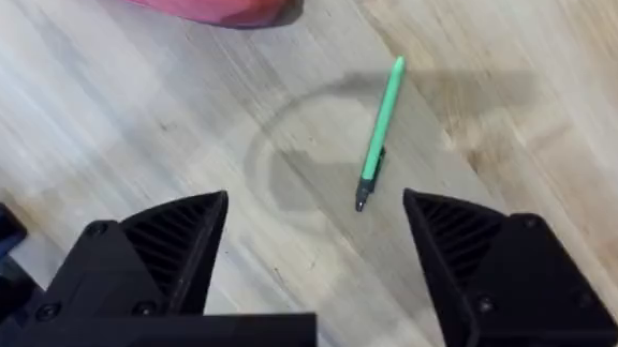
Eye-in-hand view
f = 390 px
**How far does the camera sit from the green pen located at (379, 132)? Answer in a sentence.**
Along the camera's viewing axis, the green pen located at (379, 132) is 353 millimetres out.

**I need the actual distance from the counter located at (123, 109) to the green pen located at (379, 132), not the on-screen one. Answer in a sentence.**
distance from the counter located at (123, 109) to the green pen located at (379, 132) is roughly 245 millimetres

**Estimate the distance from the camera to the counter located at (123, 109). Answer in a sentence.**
Measured from the camera, the counter located at (123, 109) is 379 millimetres away.

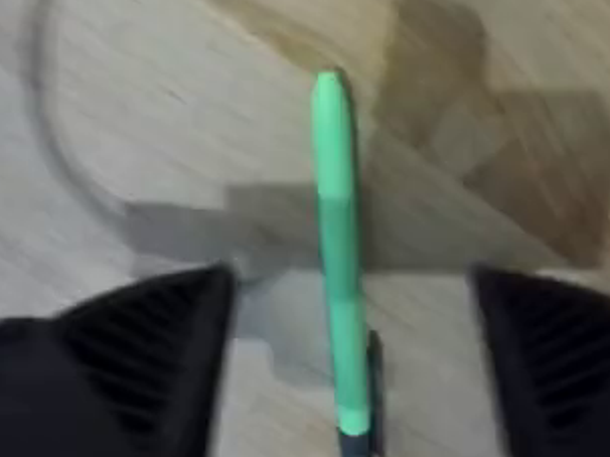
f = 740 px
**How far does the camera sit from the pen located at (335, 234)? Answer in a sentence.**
Along the camera's viewing axis, the pen located at (335, 234) is 196 millimetres out.

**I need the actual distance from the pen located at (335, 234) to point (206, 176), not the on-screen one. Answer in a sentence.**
distance from the pen located at (335, 234) to point (206, 176) is roughly 38 millimetres

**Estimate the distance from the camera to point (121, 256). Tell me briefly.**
Measured from the camera, point (121, 256) is 215 millimetres away.

